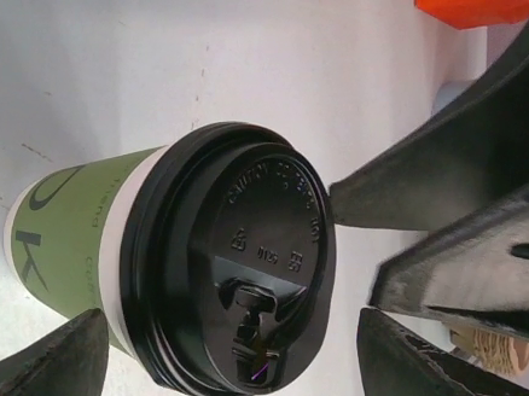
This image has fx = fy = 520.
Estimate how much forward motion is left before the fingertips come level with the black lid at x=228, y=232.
around 21 millimetres
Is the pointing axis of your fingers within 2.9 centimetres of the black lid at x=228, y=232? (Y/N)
Y
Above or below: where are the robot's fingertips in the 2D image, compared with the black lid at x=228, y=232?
below
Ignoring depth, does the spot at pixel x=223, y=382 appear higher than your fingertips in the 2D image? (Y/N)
N
